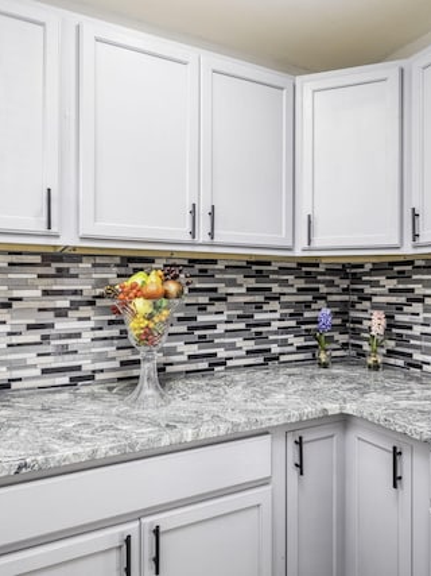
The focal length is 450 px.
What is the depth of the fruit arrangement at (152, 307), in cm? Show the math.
Edge pixels: (123, 319), (190, 281)
Physical span ≈ 24.7 cm
Span in pixels = √((190 - 123)² + (319 - 281)²) = 77 px
Depth = focal length · physical span / span in pixels = 450 · 24.7 / 77 = 144.4 cm
